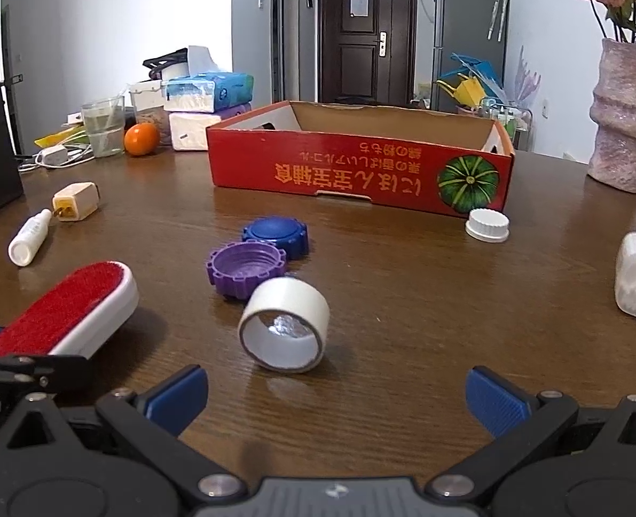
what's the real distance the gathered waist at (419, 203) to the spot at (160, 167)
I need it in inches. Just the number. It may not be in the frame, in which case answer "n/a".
n/a
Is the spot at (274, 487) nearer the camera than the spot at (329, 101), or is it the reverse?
spot at (274, 487)
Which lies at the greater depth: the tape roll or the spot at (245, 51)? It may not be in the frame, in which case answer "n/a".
spot at (245, 51)
